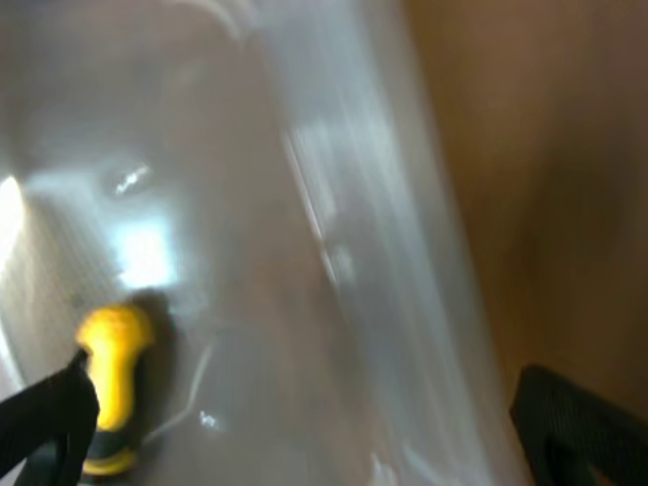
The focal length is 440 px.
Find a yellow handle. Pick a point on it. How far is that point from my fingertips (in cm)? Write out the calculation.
Where the fingertips would meet: pixel (300, 402), depth ≈ 9.5 cm
Yellow handle: pixel (114, 335), depth ≈ 19.2 cm
Ahead = object depth - fingertip depth = 19.2 - 9.5 = 9.7 cm
Right of the fingertips ≈ -8.2 cm
Down from the fingertips ≈ 0.7 cm
Straight-line distance = sqrt(ahead^2 + right^2 + down^2) = sqrt(9.7^2 + (-8.2)^2 + 0.7^2) = 12.7 cm
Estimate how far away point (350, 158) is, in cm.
22.1
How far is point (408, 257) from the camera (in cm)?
22.6
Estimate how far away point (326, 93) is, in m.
0.218
